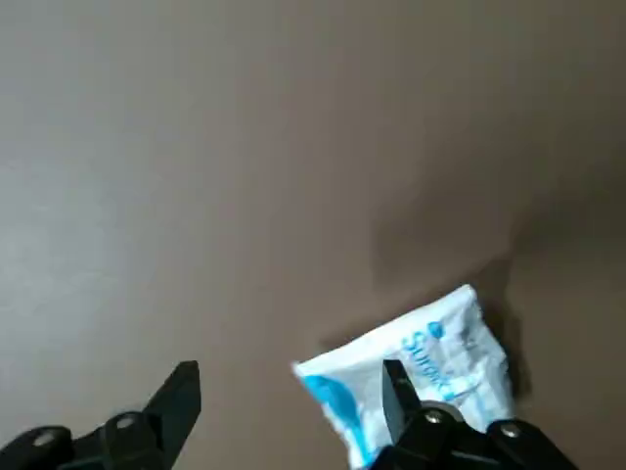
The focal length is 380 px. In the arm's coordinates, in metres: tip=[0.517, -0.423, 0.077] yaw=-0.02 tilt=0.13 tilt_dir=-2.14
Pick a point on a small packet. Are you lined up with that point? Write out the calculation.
Small packet: at (416, 368)
Where the gripper would land: (308, 302)
Gap right in the picture ≈ 0.060 m
Gap up in the picture ≈ -0.029 m
Picture right, in the arm's axes = (cos(yaw), sin(yaw)) = (cos(-0.02), sin(-0.02)) = (1.000, -0.020)
Picture up, in the arm's axes = (-sin(yaw), cos(yaw)) = (0.020, 1.000)
Move = gap right × picture right + gap up × picture up = 0.060 × (1.000, -0.020) + (-0.029) × (0.020, 1.000) = (0.059, -0.030) m
Target = tip + move = (0.517, -0.423) + (0.059, -0.030) = (0.576, -0.453) m
Length of the move = √(0.059² + (-0.030)²) = 0.066 m
Lined up (within 0.02 m)? 0.066 ≥ 0.02, so no
